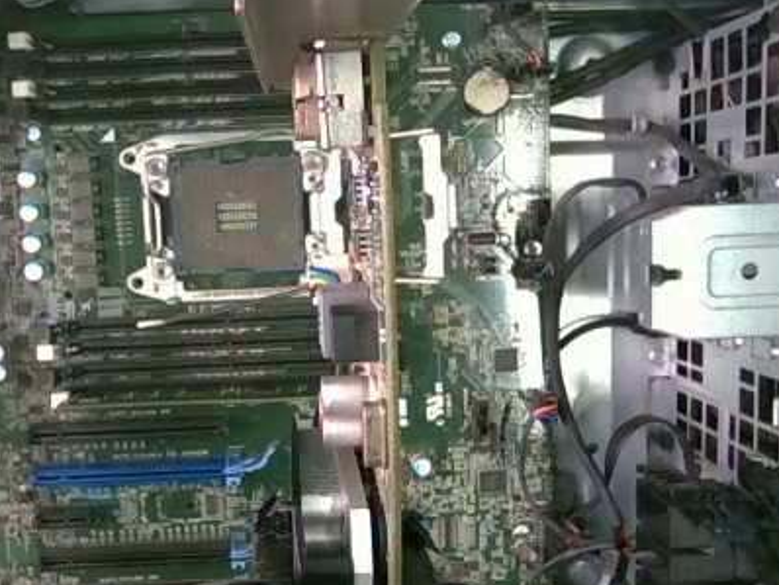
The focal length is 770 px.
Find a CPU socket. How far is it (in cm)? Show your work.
Position in the image: (239, 204)
Edges: (143, 221), (333, 209)
Size in the image = √((333 - 143)² + (221 - 209)²) = 190 px
Physical size ≈ 8.4 cm
Distance = focal length · physical size / size in the image = 770 · 8.4 / 190 = 34.0 cm
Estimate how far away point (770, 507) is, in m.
0.280
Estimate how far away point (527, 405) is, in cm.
35.9
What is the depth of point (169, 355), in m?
0.352
